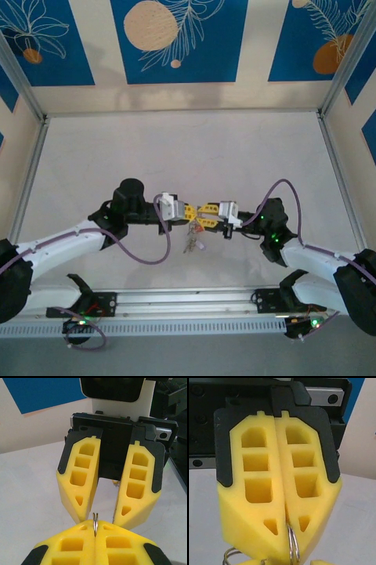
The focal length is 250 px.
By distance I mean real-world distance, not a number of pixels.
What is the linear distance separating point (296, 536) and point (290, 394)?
69 mm

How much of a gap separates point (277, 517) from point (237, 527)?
0.054ft

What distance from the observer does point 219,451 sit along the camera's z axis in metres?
0.100

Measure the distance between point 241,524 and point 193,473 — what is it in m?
0.461

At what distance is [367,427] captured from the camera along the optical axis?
0.789 m

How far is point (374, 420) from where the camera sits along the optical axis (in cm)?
78.1

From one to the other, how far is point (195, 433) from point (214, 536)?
272 mm

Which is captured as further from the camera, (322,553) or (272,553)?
(322,553)

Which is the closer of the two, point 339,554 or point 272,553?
point 272,553

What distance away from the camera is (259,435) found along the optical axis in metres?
0.110

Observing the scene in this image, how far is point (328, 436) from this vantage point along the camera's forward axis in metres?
0.112

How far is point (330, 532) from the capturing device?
46.8 cm

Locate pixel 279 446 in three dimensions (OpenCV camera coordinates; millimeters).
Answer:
(-1, -11, 106)

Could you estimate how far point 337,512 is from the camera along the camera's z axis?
545 mm

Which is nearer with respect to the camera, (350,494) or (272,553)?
(272,553)

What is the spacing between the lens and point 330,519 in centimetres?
51.0

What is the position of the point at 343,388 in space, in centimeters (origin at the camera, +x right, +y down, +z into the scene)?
(3.5, -4.8, 14.6)

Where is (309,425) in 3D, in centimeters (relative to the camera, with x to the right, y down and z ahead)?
(1.2, -2.1, 11.3)

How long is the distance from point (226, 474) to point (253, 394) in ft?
0.160

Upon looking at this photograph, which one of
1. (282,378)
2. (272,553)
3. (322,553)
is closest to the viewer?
(272,553)

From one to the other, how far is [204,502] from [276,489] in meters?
0.375

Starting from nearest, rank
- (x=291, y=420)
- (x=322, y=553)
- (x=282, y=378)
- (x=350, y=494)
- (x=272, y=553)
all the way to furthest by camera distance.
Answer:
(x=272, y=553) → (x=291, y=420) → (x=282, y=378) → (x=322, y=553) → (x=350, y=494)

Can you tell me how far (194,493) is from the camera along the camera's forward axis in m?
0.456
